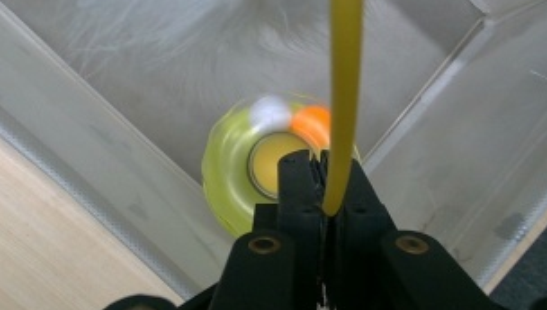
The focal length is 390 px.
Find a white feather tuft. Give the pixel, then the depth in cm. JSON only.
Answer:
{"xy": [171, 4], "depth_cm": 32.1}

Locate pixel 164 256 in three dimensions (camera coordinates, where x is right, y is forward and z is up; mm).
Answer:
(-35, 127, -33)

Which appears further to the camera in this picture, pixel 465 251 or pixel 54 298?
pixel 54 298

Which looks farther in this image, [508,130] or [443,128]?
[443,128]

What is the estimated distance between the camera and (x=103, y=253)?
12.94 inches

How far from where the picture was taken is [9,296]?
0.328 m

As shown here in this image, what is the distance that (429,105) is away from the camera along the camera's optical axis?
32.3 cm

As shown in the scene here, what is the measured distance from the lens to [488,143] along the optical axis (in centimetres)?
19.5

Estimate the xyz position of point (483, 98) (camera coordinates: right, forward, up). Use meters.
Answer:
(0.131, 0.242, 0.035)

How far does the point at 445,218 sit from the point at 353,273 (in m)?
0.117

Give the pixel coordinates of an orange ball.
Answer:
[310, 123]

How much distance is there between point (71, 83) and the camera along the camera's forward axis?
316 millimetres

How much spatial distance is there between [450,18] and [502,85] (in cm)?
12.3

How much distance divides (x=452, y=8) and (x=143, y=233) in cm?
31.4

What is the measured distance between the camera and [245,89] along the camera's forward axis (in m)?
0.326

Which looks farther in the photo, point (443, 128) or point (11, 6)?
point (11, 6)

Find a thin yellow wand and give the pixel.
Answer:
(344, 69)

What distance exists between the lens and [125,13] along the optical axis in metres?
0.320

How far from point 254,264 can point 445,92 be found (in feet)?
0.951

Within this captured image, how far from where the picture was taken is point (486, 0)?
31.9 cm

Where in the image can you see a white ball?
(267, 109)
